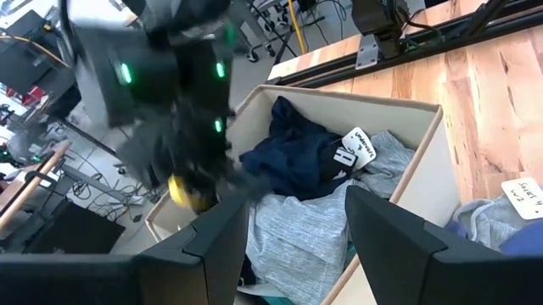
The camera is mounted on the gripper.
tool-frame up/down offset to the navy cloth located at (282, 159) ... down 2.6 inches
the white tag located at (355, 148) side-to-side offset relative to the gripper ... right 3.6 inches
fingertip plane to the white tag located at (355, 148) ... 9.0 inches
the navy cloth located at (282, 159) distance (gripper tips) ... 9.2 inches
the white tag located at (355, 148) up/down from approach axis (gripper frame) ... down 2.1 inches
